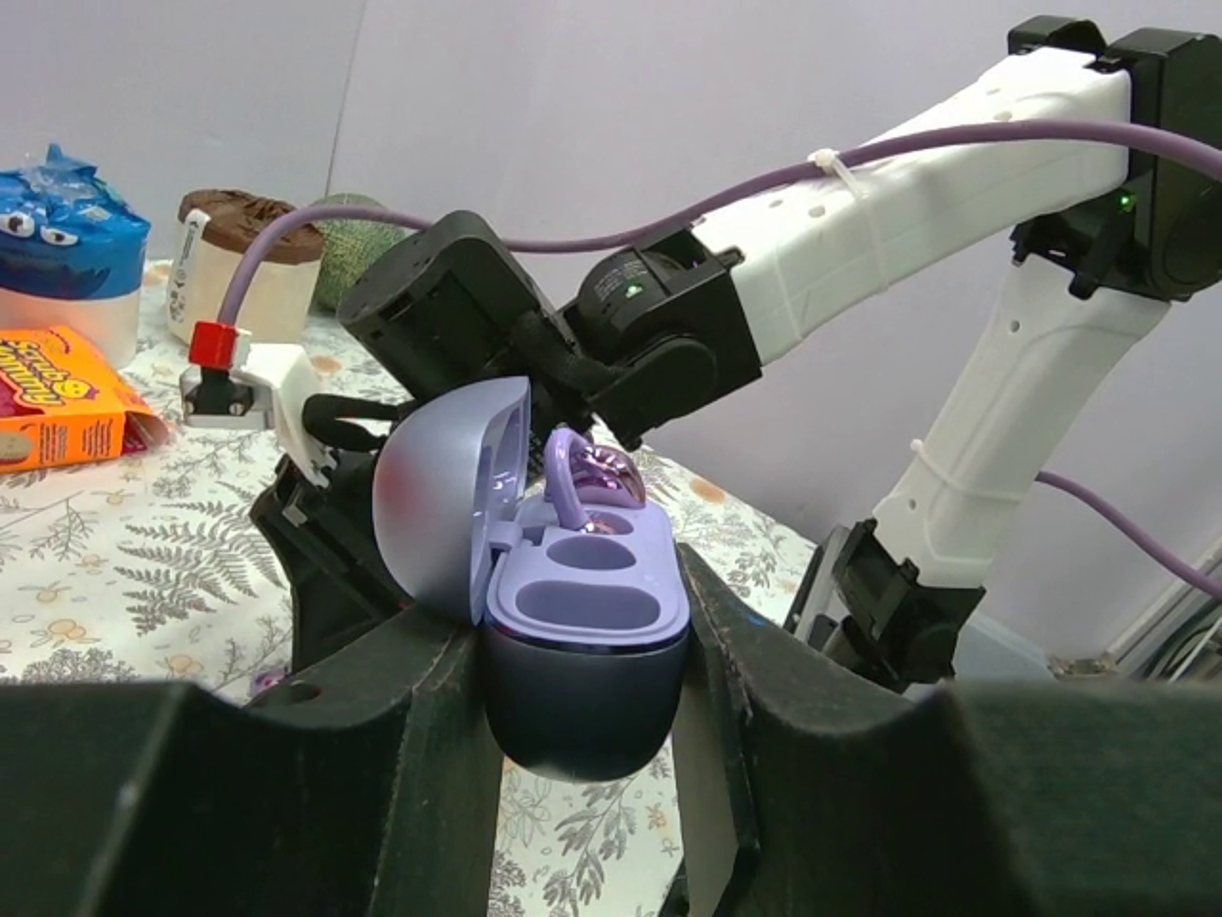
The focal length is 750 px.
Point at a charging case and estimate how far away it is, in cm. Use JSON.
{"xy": [579, 612], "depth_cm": 10.0}
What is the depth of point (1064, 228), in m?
0.358
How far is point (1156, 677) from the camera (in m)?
0.684
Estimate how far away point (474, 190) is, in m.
0.862
